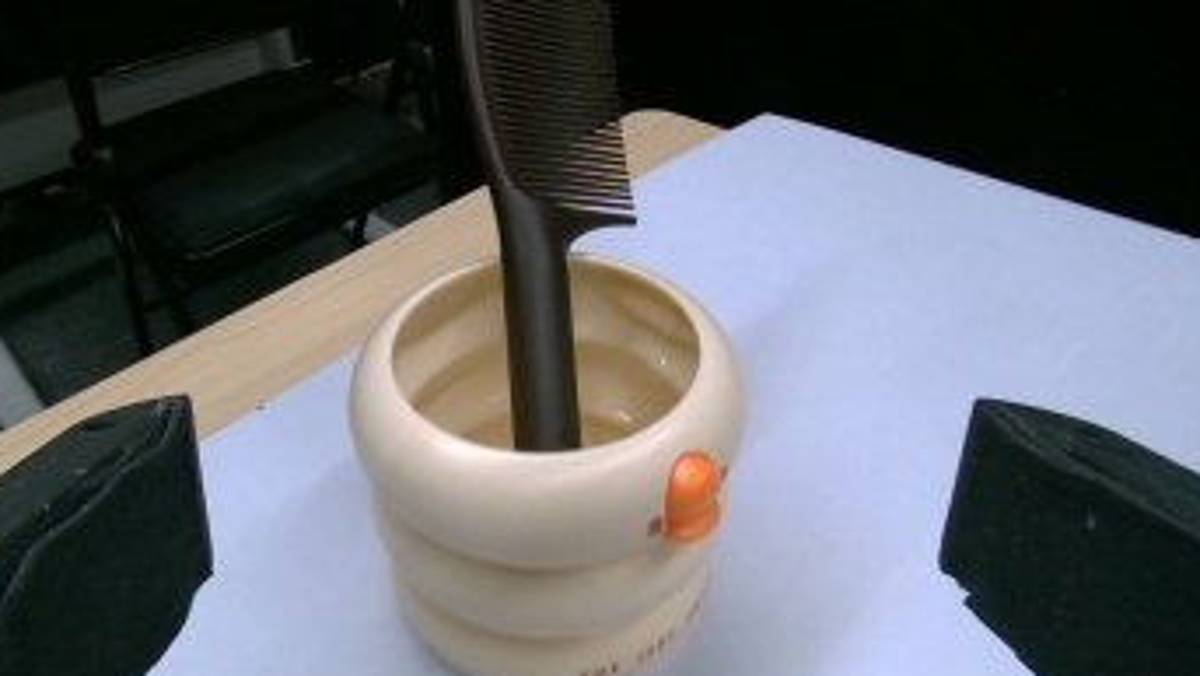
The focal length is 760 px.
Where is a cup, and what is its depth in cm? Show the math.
Position in the image: (551, 527)
Edges: (369, 476), (725, 476)
Size in the image = 725 − 369 = 356 px
Actual size ≈ 8.4 cm
Distance from the camera = focal length × actual size / size in the image = 760 × 8.4 / 356 = 17.9 cm
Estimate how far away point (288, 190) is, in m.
0.926
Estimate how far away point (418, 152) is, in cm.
100.4
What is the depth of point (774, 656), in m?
0.234
